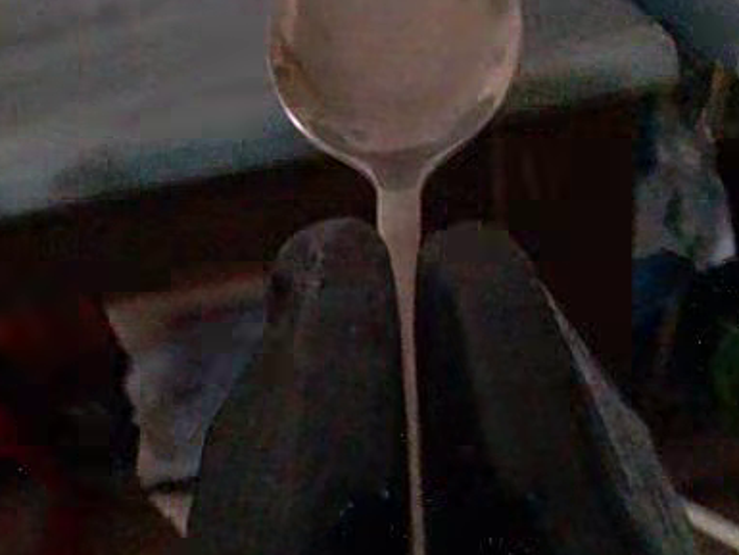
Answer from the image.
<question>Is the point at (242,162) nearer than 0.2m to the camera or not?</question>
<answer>no</answer>
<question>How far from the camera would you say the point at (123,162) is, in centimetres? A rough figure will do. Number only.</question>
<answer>29</answer>
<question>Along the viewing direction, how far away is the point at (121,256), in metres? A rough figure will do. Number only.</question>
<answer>0.32</answer>
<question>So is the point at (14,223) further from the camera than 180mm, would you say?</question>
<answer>yes</answer>
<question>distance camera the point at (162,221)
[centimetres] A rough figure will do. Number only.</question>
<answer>31</answer>
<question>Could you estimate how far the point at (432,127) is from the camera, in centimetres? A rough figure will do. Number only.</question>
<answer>12</answer>
